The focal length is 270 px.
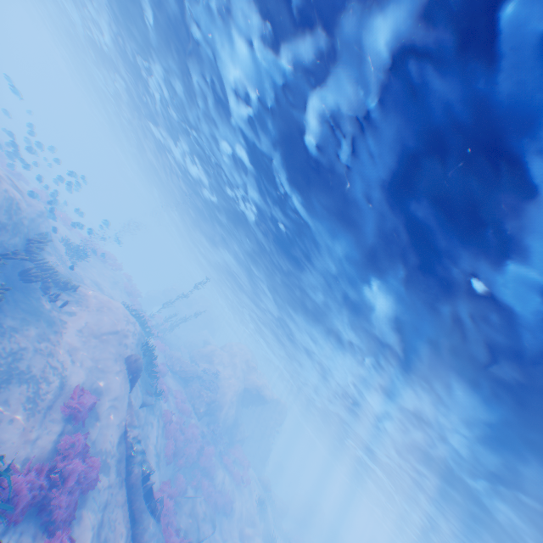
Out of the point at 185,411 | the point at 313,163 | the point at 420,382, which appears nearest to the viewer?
the point at 313,163

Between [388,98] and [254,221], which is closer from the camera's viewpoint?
[388,98]

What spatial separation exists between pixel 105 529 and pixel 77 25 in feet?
133

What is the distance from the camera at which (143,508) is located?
1090cm

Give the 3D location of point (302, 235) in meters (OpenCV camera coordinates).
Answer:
(1.55, -1.81, 13.60)

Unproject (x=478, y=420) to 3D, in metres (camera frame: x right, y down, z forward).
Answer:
(7.95, 5.73, 10.45)

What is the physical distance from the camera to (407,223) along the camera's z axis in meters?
8.03

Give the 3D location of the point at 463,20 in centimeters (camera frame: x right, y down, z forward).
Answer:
(334, -436, 472)

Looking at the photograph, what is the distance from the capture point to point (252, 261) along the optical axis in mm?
23297

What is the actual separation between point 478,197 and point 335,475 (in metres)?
82.2

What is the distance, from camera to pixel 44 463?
8117 mm

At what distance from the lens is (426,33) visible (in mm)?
5230

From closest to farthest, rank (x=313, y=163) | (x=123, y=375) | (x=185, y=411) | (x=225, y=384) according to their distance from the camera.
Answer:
1. (x=313, y=163)
2. (x=123, y=375)
3. (x=185, y=411)
4. (x=225, y=384)

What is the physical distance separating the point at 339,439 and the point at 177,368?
2488cm

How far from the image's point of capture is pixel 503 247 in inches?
246

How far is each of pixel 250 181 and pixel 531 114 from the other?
11924 millimetres

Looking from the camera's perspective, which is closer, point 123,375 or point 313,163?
point 313,163

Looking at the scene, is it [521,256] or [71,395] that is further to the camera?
[71,395]

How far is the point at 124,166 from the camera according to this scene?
69.1 m

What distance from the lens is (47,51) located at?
64375mm

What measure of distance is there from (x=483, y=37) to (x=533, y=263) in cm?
454

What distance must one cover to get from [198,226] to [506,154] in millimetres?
31517

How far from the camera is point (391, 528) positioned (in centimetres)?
4209
